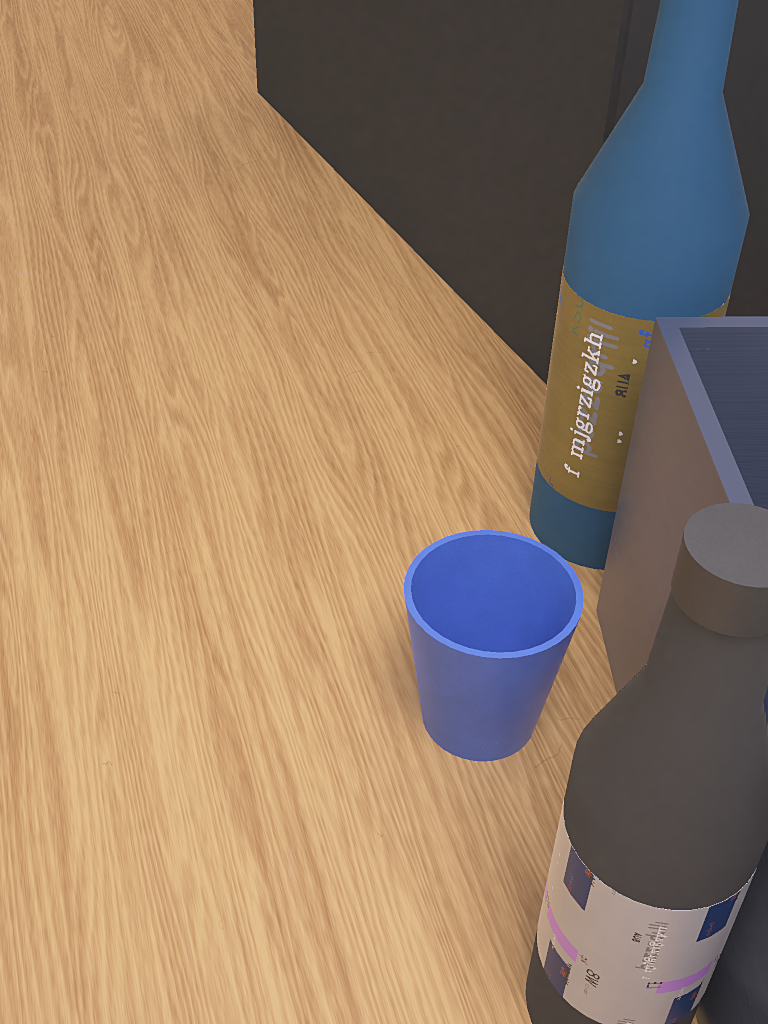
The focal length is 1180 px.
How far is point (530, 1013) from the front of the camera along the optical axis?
1.414ft

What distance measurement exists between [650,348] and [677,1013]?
0.823 ft

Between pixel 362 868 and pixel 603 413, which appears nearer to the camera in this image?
pixel 362 868

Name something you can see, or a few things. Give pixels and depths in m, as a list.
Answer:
- cup (488, 614): 0.533 m

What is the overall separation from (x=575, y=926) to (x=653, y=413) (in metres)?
0.209

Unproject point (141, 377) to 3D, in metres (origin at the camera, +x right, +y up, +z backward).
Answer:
(-0.150, 0.083, -0.730)

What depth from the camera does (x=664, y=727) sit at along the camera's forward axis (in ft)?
1.029

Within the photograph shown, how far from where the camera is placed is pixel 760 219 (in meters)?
0.693

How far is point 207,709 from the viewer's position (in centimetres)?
53.6

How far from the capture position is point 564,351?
55.0cm

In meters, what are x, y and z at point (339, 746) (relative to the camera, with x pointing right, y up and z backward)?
(-0.020, -0.104, -0.522)

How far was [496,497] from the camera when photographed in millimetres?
652

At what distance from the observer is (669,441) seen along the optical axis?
459 mm

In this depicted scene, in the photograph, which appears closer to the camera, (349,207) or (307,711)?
(307,711)

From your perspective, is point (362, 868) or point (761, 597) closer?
point (761, 597)

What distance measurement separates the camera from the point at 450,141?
2.494 feet

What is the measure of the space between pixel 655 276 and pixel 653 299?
1.1cm

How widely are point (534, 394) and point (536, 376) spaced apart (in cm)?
2.0
